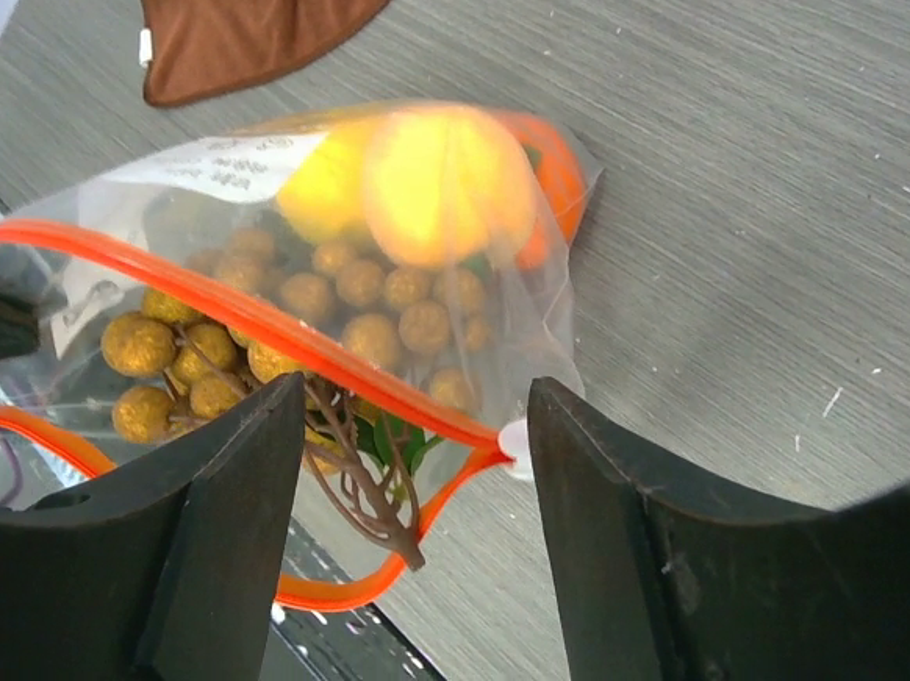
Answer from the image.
From the end effector fingertips to the brown cloth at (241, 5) it is 0.421 m.
